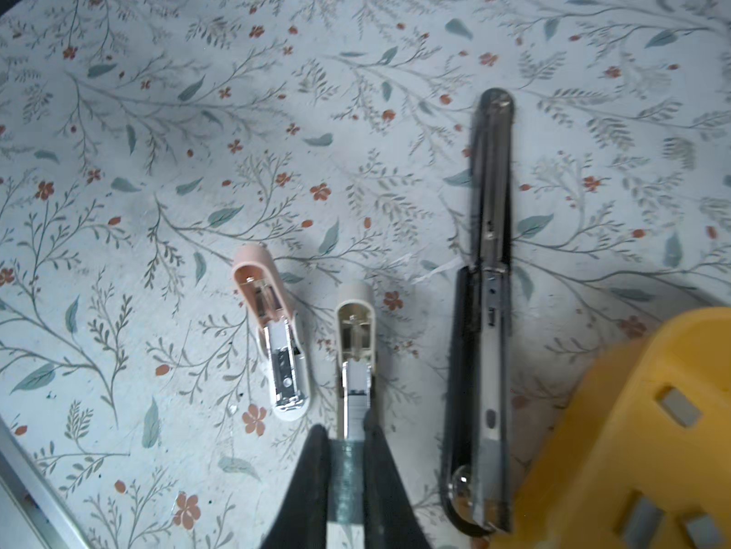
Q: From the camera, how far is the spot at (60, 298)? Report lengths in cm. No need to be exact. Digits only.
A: 23
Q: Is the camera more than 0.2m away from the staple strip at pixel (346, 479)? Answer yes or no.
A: no
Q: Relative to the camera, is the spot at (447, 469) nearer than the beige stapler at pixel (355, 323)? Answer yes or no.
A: no
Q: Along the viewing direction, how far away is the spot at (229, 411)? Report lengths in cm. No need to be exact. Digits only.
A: 21
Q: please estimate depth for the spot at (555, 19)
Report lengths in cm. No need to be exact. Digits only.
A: 31
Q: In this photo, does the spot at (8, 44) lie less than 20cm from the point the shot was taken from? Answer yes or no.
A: no
